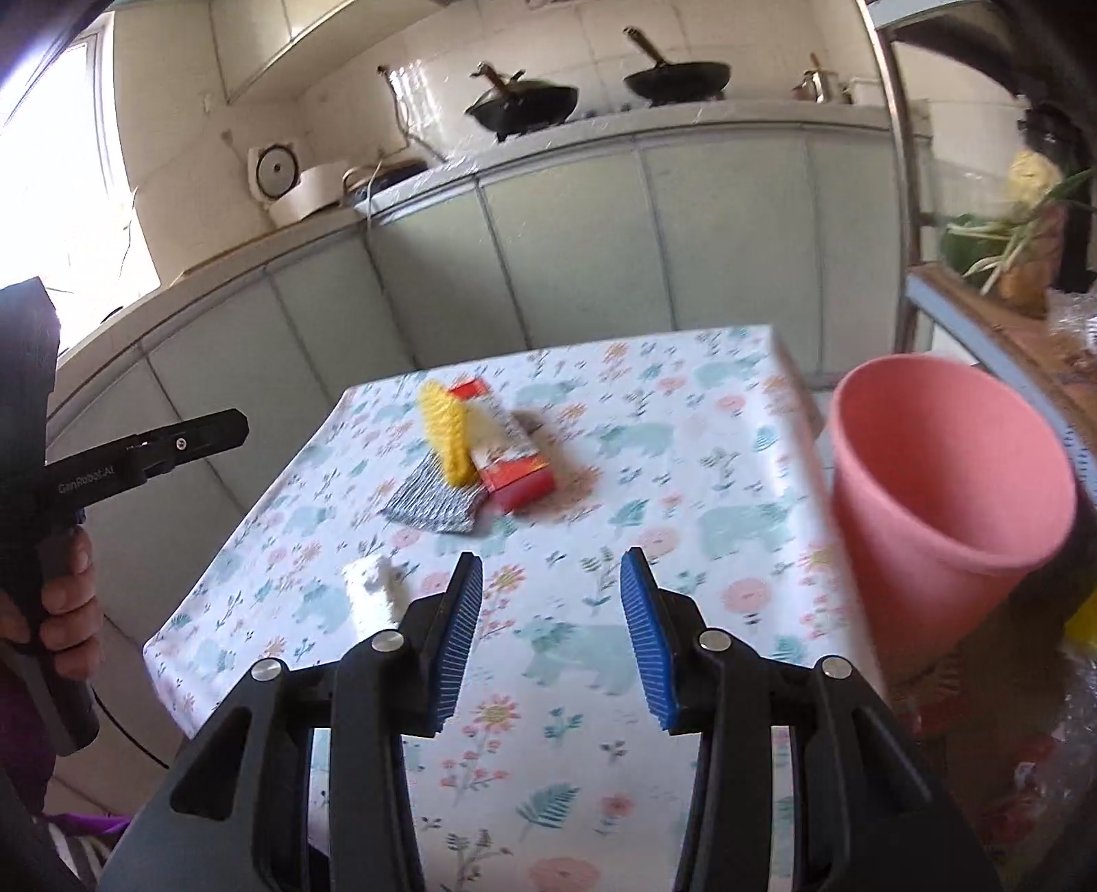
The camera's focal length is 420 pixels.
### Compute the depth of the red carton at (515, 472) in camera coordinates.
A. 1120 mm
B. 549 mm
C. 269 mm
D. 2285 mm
C.

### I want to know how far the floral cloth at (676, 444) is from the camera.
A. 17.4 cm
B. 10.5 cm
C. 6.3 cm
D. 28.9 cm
D.

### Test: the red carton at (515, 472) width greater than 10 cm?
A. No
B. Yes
A.

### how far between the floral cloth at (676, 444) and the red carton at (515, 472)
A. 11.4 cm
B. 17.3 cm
A.

